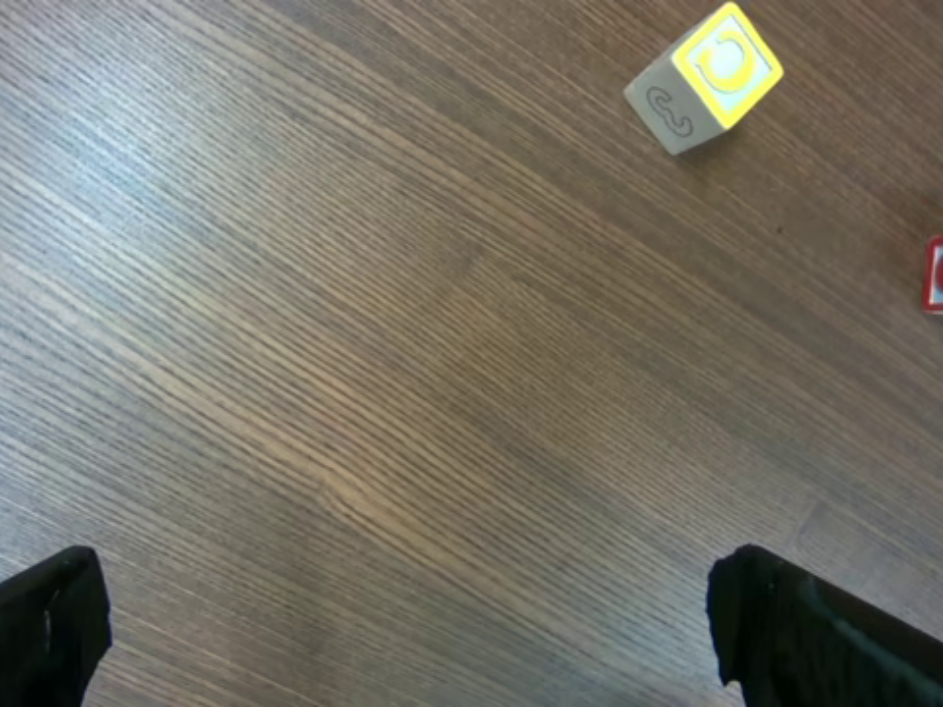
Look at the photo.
I want a half-size crop that excludes the letter-A cube at (x=718, y=69). Which half do I discard, left or right?
right

Answer true or false: in the wrist camera view, the gripper is to the left of the letter-A cube at (x=718, y=69).
true

